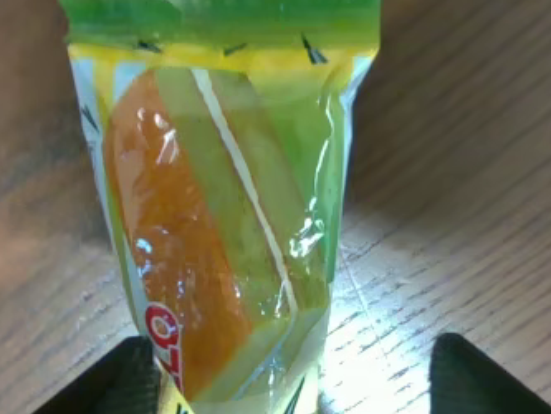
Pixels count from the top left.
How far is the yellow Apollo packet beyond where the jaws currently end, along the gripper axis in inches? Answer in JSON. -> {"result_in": 0.3}
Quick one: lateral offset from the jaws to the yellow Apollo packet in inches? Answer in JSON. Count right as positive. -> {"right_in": -0.4}
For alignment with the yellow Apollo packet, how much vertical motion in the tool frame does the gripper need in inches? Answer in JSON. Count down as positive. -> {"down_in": -2.1}
